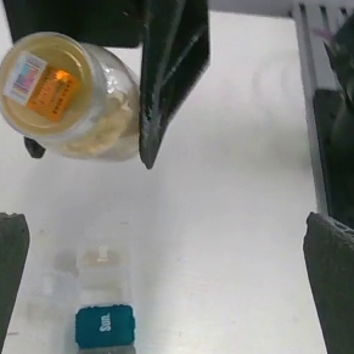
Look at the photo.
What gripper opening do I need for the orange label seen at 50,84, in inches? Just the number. 0.5
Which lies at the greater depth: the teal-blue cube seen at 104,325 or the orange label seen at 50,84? teal-blue cube
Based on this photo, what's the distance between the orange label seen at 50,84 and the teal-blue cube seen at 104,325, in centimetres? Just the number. 20.5
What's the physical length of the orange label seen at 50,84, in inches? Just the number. 0.7
